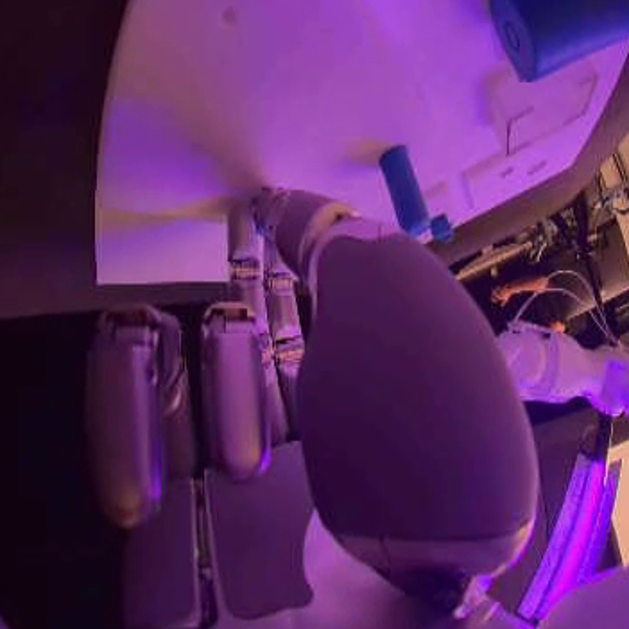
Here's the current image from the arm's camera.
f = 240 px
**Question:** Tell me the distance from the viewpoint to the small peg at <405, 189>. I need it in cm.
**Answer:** 11

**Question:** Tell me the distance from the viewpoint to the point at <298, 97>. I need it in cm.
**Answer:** 8

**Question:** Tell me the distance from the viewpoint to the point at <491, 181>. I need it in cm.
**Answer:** 17

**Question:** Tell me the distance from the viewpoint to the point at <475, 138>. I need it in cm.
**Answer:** 12

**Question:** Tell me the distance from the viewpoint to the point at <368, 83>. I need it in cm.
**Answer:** 8

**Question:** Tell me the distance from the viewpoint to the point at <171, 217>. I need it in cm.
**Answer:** 12

